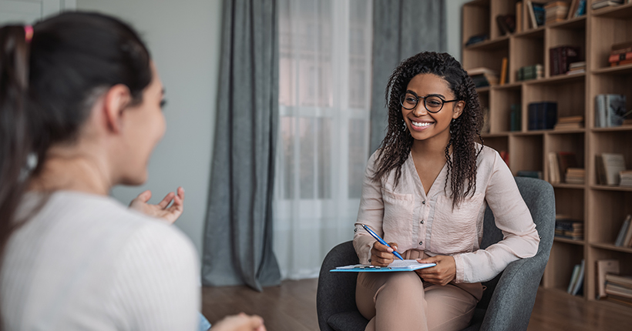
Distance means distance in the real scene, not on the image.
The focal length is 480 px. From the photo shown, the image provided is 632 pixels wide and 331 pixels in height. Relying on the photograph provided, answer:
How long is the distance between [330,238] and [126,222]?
10.5 ft

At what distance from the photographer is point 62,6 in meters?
2.88

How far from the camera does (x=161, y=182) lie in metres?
3.29

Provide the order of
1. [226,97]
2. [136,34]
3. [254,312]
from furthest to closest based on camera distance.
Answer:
[226,97] > [254,312] > [136,34]

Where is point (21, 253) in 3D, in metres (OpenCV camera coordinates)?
(-0.32, 0.10, 0.52)

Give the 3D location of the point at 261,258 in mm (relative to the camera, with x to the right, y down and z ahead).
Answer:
(-392, 671, 3451)

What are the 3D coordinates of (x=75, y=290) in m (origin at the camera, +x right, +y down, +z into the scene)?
(-0.25, 0.13, 0.50)

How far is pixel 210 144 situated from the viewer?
3.42 meters

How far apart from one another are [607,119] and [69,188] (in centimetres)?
325

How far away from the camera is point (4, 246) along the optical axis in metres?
0.53

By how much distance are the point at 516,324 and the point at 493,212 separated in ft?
1.18

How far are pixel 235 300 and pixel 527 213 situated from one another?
2.08 metres

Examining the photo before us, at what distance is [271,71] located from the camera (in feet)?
11.2

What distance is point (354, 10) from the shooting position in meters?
3.73

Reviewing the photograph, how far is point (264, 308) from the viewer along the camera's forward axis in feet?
9.42

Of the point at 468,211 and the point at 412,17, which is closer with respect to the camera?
the point at 468,211

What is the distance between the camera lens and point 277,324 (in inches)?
102

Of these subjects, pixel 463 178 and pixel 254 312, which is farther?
pixel 254 312

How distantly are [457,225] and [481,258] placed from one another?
0.44 ft

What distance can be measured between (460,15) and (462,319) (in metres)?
3.40

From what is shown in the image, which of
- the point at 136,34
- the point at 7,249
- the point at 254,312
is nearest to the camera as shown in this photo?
the point at 7,249

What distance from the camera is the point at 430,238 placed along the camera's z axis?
1502 mm

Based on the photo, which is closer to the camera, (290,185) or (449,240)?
(449,240)
